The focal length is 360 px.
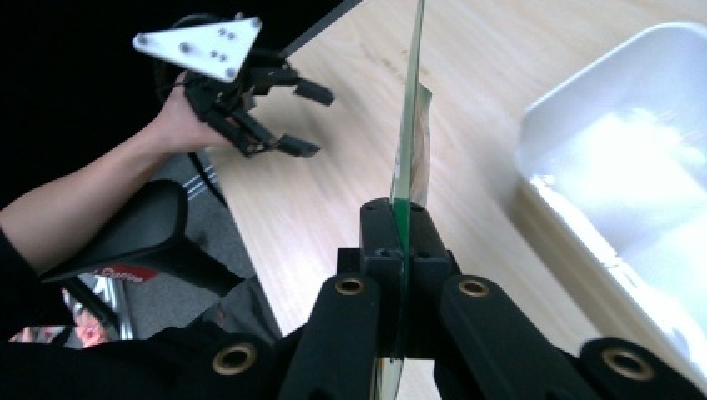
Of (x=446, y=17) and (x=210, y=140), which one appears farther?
(x=446, y=17)

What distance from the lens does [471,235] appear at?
34.3cm

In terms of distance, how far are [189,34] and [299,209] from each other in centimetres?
20.8

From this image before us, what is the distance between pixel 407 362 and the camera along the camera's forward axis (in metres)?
0.325

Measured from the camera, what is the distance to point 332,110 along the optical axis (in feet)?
1.483

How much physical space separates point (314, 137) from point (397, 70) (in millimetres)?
129

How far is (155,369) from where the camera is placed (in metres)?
0.428

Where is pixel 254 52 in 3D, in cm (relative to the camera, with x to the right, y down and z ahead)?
(-9.7, -14.5, 35.6)

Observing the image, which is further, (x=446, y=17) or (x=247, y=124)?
(x=446, y=17)

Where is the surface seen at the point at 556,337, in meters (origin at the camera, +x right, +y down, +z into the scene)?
(0.165, 0.112, 0.293)

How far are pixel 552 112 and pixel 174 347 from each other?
1.711ft

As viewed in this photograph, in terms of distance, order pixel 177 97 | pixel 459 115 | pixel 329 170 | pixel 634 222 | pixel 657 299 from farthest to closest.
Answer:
pixel 329 170
pixel 459 115
pixel 177 97
pixel 634 222
pixel 657 299

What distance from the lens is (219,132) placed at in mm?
350

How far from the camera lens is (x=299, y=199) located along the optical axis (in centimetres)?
42.5

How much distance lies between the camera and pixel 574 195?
32.0 cm

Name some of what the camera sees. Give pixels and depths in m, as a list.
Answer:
- smooth white tray (616, 167): 0.315 m

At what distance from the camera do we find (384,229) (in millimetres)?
92

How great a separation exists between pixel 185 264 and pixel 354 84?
1.225 ft
